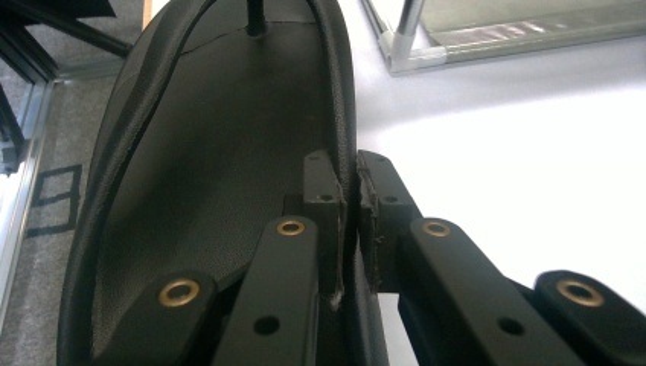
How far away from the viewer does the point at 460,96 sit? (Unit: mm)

196 mm

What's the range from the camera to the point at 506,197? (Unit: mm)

166 mm

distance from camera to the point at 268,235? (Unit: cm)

7.4 cm

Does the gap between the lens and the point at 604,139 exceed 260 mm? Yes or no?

no

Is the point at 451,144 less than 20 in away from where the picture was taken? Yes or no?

yes

